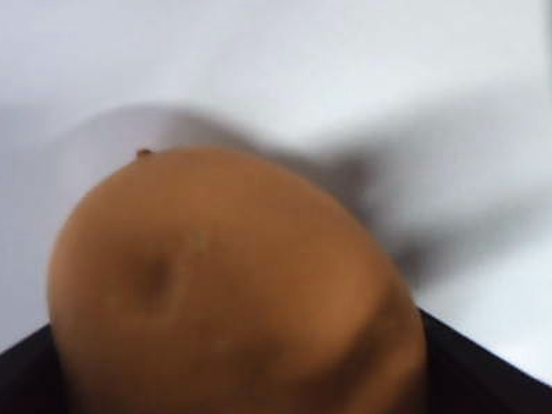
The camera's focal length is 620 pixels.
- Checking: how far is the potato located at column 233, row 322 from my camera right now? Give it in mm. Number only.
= 97
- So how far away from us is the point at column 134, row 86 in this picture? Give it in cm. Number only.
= 14.3
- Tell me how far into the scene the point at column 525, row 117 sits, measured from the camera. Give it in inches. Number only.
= 6.1
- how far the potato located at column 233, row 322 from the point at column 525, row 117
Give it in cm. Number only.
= 9.7
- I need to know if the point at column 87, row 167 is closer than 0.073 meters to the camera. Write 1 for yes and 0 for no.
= 0
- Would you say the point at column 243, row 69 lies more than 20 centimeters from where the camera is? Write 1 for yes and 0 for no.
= 0
